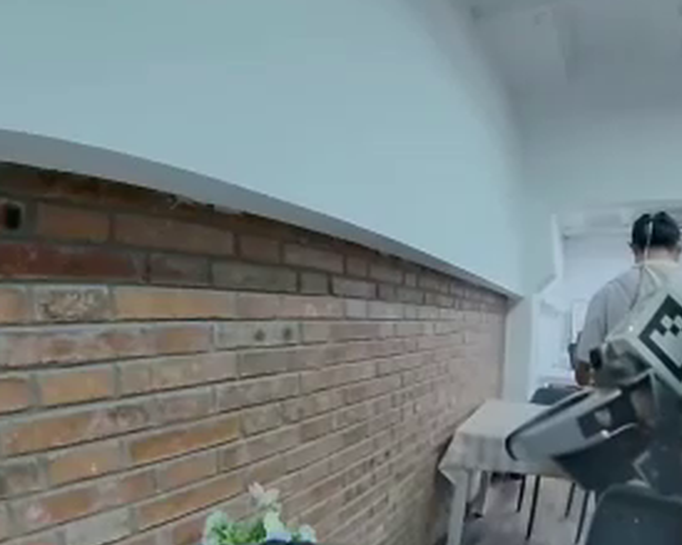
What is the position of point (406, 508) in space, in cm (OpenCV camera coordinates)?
(29.6, 92.3, 131.1)

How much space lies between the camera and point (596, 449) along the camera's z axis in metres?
0.27

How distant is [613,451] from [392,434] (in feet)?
3.35

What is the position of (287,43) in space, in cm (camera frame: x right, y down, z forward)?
(-8.6, -43.2, 67.5)

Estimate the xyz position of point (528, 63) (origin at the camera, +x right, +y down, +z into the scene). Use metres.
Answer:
(1.446, -1.626, 2.740)

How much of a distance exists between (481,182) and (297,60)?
1.32 m

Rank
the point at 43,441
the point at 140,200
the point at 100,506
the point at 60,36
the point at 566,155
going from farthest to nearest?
the point at 566,155 > the point at 140,200 > the point at 100,506 > the point at 43,441 > the point at 60,36

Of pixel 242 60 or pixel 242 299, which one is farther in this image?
pixel 242 299

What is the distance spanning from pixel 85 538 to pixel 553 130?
143.96 inches

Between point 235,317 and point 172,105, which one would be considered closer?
point 172,105

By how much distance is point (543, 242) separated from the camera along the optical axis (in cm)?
286.8

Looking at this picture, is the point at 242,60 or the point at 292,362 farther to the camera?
the point at 292,362

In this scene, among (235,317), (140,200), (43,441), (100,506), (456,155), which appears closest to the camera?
(43,441)

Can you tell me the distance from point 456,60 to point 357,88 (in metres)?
1.11

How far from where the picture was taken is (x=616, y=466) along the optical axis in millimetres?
273

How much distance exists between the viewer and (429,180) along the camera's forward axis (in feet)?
3.93

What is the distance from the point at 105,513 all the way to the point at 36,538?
11.3 cm

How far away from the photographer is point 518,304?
9.506 ft

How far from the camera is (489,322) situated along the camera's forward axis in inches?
95.11

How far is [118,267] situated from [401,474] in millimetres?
1219

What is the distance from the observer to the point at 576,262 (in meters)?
4.33

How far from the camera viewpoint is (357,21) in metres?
0.92

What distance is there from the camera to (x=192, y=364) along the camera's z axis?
1.953 ft
